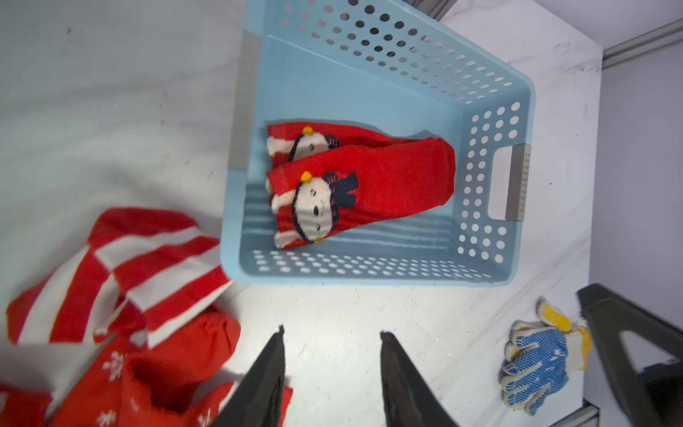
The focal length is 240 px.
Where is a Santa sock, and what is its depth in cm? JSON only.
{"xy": [349, 187], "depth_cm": 24.5}
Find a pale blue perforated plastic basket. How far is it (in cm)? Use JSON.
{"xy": [366, 64], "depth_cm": 25.3}
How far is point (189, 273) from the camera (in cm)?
16.1
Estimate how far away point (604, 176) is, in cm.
52.1
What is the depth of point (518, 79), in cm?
25.2
